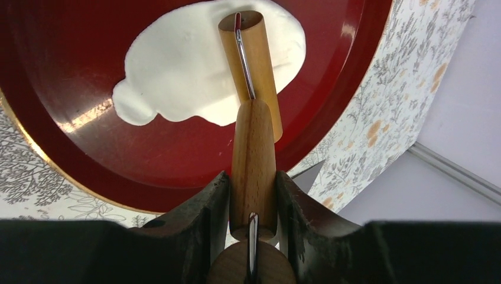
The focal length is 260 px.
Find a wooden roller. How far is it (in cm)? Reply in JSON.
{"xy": [253, 193], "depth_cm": 12.0}
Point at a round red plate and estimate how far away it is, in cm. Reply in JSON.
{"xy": [146, 165], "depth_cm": 20.6}
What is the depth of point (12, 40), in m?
0.120
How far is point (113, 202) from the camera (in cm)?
18.2
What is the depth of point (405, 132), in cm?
60.0
